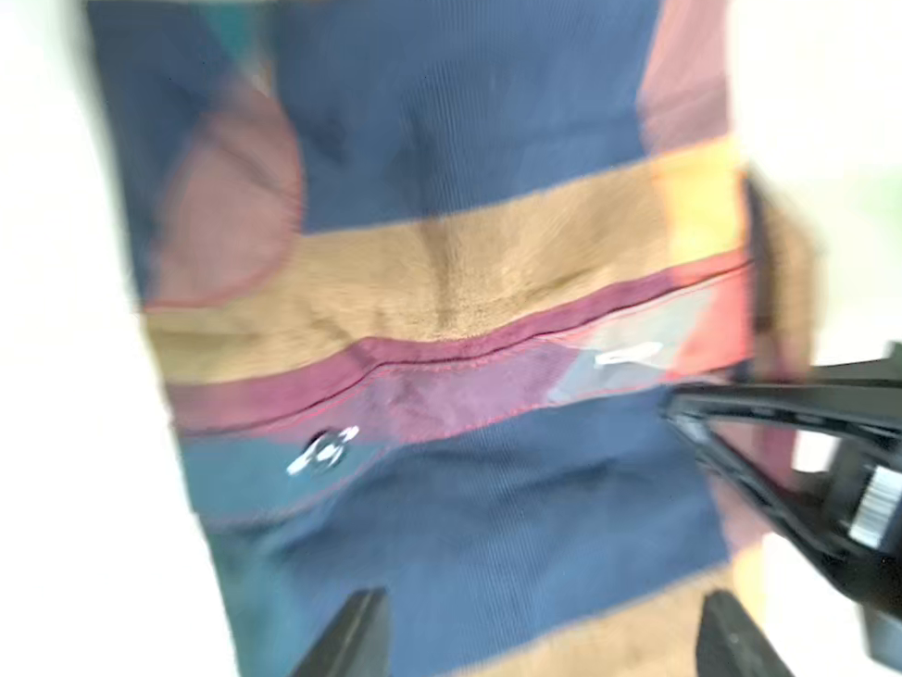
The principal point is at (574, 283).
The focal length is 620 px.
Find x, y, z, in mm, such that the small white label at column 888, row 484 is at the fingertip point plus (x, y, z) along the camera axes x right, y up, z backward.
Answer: 110, -12, -101
